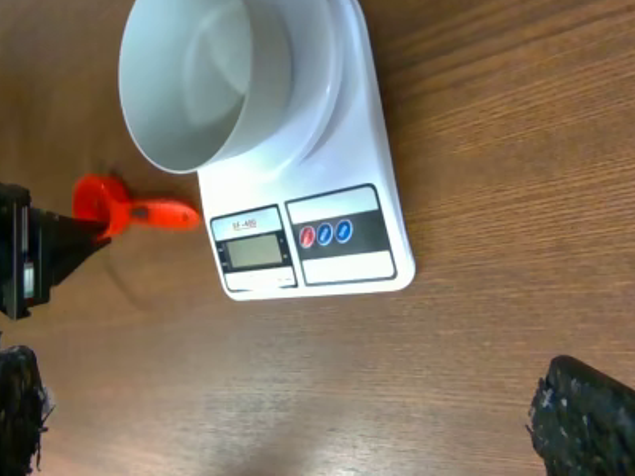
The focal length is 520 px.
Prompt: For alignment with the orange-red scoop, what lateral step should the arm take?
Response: Relative to the jaws, the side-to-side position of the orange-red scoop is 176 millimetres to the left.

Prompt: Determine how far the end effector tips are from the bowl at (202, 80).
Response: Straight-line range from the fingertips to the bowl at (202, 80): 279 millimetres.

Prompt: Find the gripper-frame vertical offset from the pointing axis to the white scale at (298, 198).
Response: The gripper's vertical error to the white scale at (298, 198), expressed in its own frame, is 68 millimetres down.

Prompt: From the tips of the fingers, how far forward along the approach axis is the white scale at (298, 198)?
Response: To be level with the white scale, the gripper must still advance 219 millimetres.

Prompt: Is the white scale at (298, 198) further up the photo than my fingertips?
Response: Yes.

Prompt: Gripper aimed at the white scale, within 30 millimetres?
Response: No

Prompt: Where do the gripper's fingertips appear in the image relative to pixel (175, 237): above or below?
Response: In the image, the gripper's fingertips are below pixel (175, 237).

